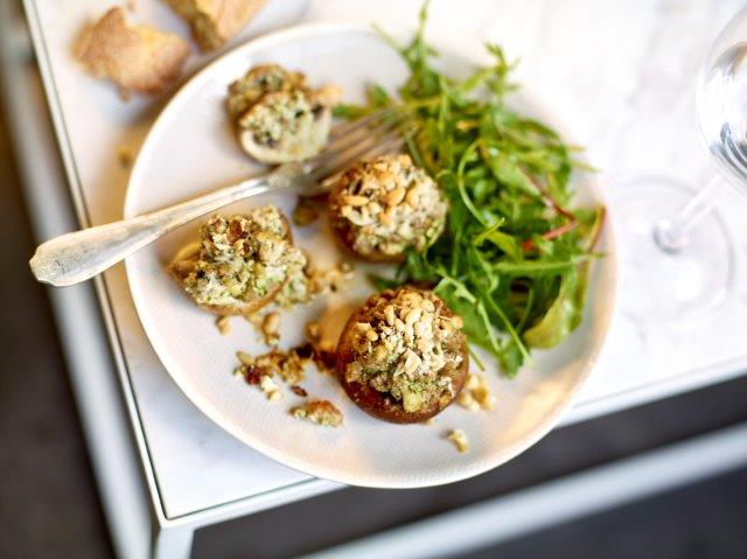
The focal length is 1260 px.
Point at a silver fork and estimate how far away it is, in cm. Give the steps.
Position in the image: (159, 222)
Edge pixels: (33, 271), (400, 127)
Apparent size = √((400 - 33)² + (271 - 127)²) = 394 px
Physical size ≈ 19.5 cm
Depth = focal length · physical size / apparent size = 1260 · 19.5 / 394 = 62.4 cm
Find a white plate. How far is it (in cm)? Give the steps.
Position in the image: (213, 357)
Edge pixels: (163, 112), (486, 469)
Apparent size = √((486 - 163)² + (469 - 112)²) = 481 px
Physical size ≈ 24.4 cm
Depth = focal length · physical size / apparent size = 1260 · 24.4 / 481 = 63.9 cm
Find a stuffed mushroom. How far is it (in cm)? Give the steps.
Position in the image: (403, 356)
Edge pixels: (384, 419), (421, 290)
Apparent size = √((421 - 384)² + (419 - 290)²) = 134 px
Physical size ≈ 6.6 cm
Depth = focal length · physical size / apparent size = 1260 · 6.6 / 134 = 62.1 cm
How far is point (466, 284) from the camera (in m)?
0.660
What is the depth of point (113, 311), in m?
0.644
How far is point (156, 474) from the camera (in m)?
0.634
